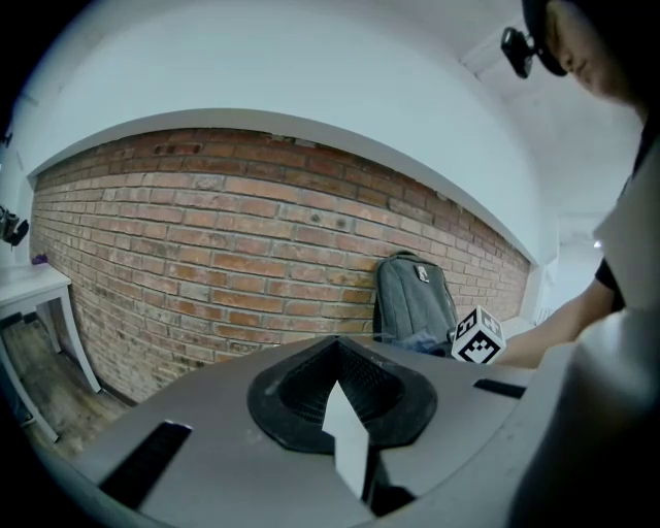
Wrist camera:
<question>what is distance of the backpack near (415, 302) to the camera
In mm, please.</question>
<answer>379 mm</answer>
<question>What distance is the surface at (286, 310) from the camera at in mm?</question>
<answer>480 mm</answer>
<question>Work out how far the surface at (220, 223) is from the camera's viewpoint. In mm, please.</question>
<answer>405 mm</answer>
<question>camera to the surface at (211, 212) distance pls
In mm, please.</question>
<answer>394 mm</answer>
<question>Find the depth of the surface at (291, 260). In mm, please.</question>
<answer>470 mm</answer>
